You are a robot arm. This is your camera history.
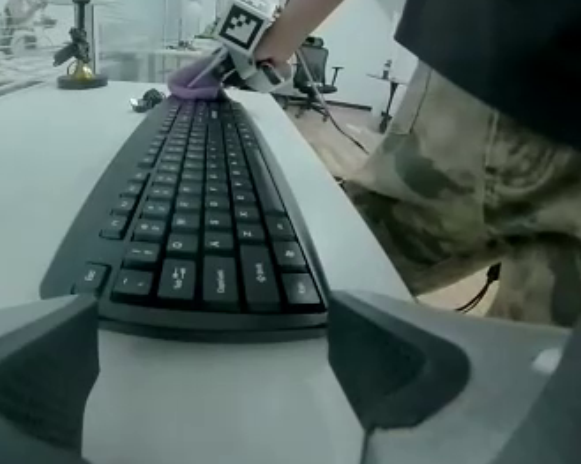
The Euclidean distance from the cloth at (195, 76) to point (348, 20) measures 441.8 centimeters.
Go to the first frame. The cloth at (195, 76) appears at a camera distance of 38.4 centimeters.
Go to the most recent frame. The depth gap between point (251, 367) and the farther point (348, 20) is 331.9 centimeters.
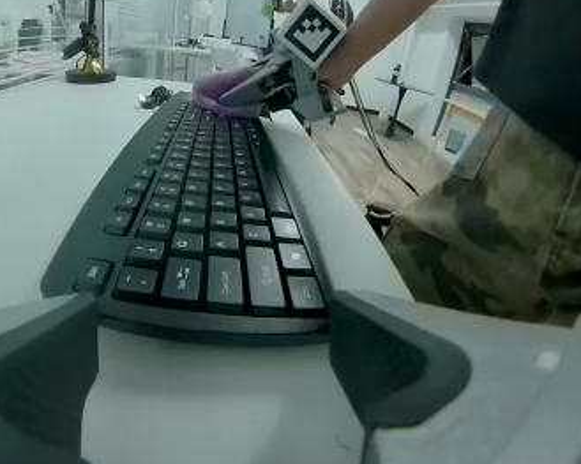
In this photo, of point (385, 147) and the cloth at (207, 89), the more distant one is point (385, 147).
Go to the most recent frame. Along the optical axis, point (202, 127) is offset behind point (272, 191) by 7.0 centimeters.
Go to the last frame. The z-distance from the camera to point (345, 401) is 11.7 centimeters.
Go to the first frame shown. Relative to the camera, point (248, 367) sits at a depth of 11.8 centimeters.
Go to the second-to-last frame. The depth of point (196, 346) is 11.7 centimeters.
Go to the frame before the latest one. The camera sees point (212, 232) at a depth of 14.6 centimeters.
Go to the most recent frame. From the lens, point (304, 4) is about 24.3 centimeters away.
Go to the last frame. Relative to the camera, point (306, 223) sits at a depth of 18.0 centimeters.
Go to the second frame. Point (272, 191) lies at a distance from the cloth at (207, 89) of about 23.4 centimeters.
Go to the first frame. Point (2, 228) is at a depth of 11.8 centimeters.
